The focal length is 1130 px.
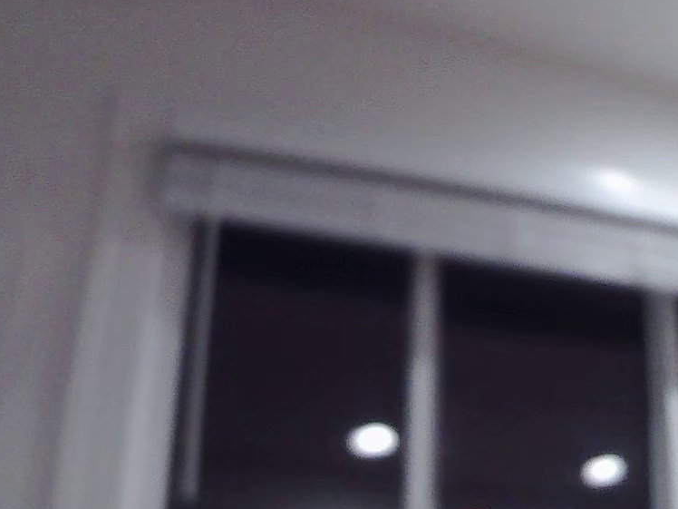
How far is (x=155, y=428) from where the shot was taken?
5.991ft

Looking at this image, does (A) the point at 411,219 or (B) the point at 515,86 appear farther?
(B) the point at 515,86

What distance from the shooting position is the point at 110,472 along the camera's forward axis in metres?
1.778

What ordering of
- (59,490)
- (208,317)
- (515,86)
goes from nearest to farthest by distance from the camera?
1. (59,490)
2. (208,317)
3. (515,86)

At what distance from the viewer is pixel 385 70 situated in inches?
85.80

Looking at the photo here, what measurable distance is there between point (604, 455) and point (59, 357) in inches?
38.63

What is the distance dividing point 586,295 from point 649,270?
13.3 cm

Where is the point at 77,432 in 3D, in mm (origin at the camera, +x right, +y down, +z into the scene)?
(-432, 291, 1794)

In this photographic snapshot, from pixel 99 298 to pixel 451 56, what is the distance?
2.809 ft

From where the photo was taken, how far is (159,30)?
213.8cm

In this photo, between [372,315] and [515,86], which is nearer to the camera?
[372,315]

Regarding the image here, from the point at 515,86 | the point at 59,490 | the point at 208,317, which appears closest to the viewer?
the point at 59,490

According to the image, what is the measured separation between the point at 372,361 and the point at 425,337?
4.17 inches

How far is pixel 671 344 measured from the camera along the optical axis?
6.718ft

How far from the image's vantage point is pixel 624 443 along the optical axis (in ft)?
6.514

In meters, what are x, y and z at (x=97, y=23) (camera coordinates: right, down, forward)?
(-0.473, -0.461, 2.123)

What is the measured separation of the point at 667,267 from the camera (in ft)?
6.713

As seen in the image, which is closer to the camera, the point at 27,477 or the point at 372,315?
the point at 27,477

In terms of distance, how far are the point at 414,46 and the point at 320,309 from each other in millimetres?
596

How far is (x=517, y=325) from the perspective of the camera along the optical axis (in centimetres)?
203.7

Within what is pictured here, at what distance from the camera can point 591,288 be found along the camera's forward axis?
82.62 inches

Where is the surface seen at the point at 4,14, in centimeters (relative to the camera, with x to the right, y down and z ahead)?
(-66.3, -48.8, 210.1)

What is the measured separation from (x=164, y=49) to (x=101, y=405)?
0.718 m
